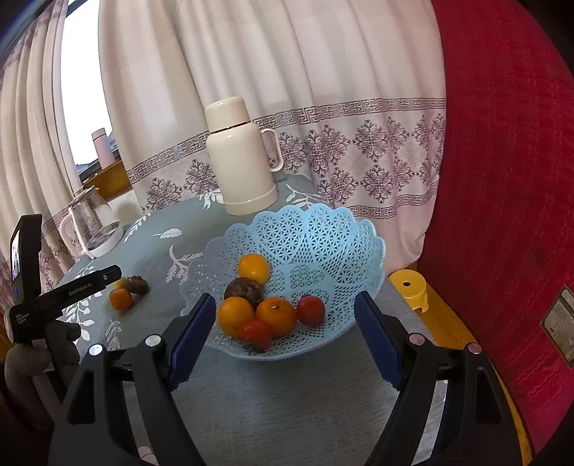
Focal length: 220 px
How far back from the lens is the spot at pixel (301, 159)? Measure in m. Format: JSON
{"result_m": 0.715}
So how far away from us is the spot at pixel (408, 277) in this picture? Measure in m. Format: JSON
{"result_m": 0.913}
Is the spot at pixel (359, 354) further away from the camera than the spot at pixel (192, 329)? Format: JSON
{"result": true}
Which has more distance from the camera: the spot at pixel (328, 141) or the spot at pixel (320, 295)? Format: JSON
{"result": "spot at pixel (328, 141)"}
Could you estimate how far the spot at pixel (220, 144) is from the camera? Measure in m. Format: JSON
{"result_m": 0.393}
